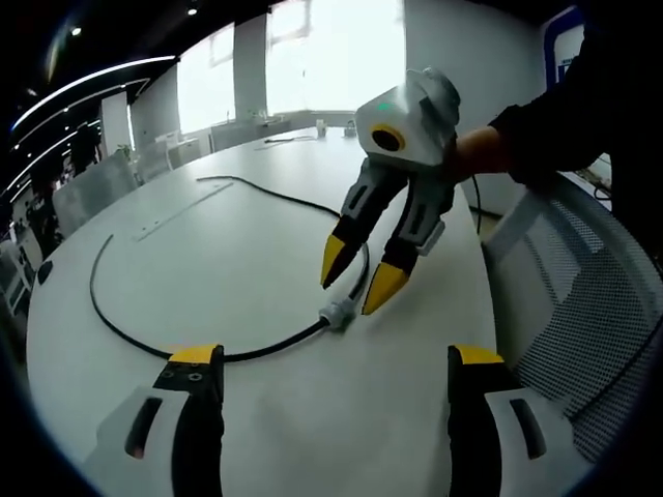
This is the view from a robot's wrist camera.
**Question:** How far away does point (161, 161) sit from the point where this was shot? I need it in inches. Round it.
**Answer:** 85 inches

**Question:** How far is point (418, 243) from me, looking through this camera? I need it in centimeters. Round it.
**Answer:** 16 centimeters

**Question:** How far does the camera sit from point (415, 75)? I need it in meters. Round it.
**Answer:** 0.12 meters

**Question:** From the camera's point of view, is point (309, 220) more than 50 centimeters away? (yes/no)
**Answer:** no

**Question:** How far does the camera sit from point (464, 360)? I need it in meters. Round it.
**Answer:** 0.08 meters

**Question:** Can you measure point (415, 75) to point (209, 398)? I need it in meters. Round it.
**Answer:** 0.23 meters

